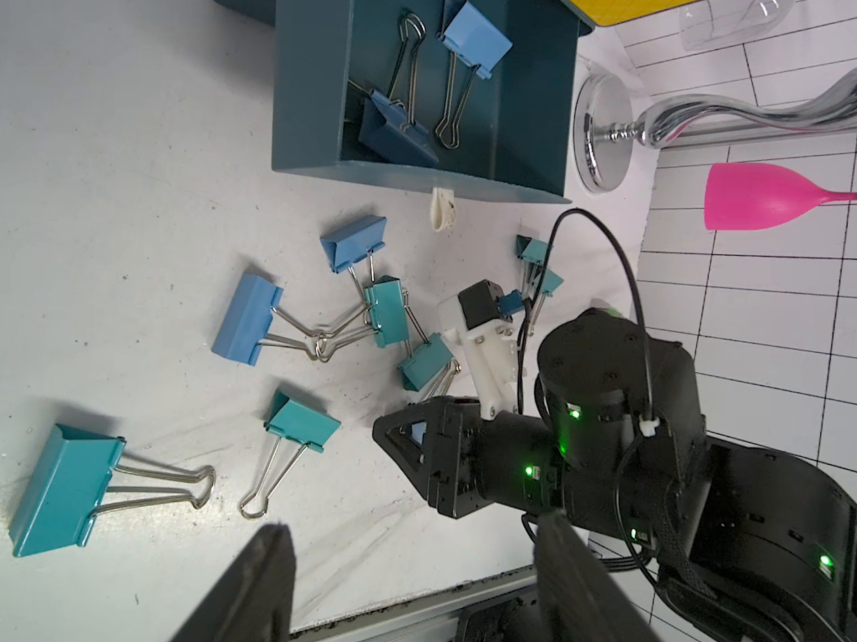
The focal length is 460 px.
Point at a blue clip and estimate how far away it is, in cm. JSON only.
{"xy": [354, 242], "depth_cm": 34.6}
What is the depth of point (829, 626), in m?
0.185
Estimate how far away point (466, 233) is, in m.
0.455
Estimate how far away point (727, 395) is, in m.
0.735
